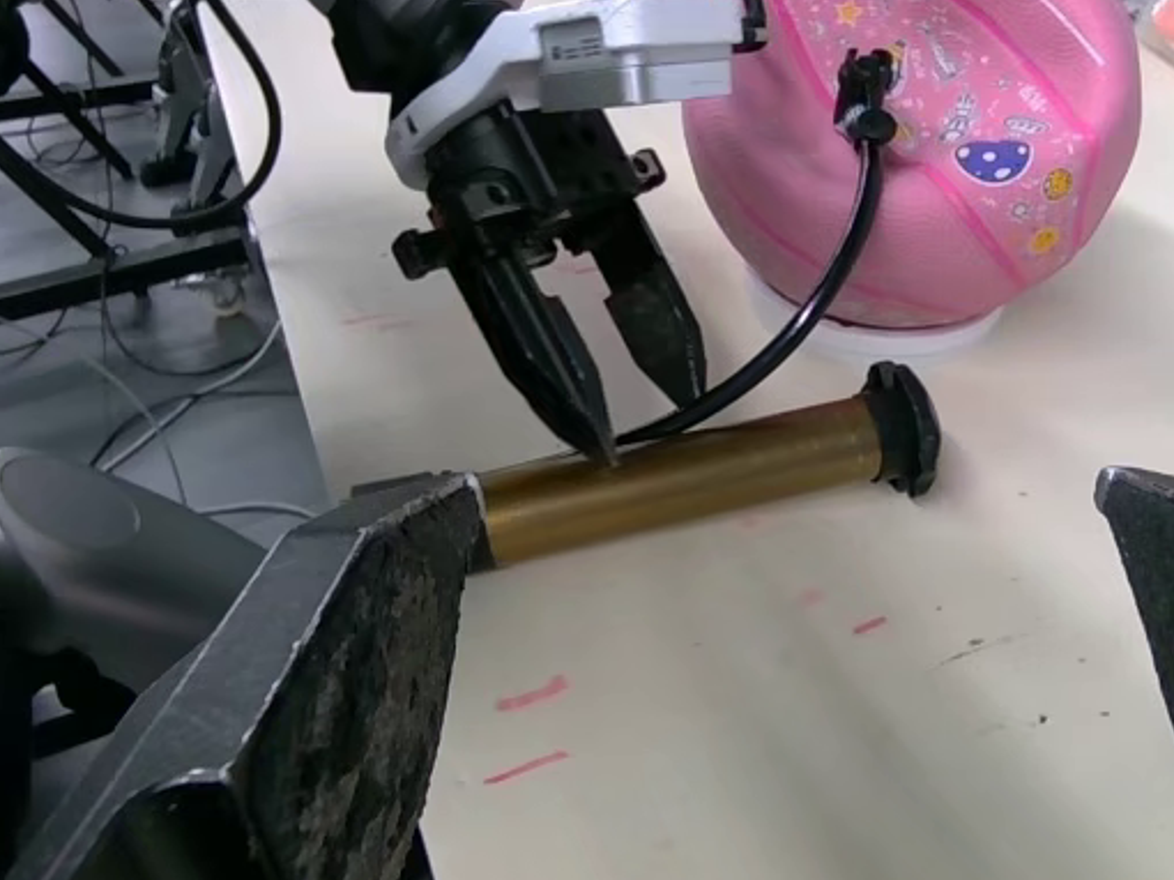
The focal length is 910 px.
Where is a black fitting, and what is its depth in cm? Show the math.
Pixel: (896, 397)
Endpoints: (892, 362), (915, 496)
Span in the image = sqrt((915 - 892)^2 + (496 - 362)^2) = 136 px
Physical span ≈ 4.7 cm
Depth = focal length * physical span / span in the image = 910 * 4.7 / 136 = 31.4 cm
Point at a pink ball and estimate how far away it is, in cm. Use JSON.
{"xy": [1014, 102], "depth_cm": 28.9}
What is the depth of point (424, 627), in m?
0.083
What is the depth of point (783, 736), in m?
0.233
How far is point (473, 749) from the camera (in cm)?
22.7
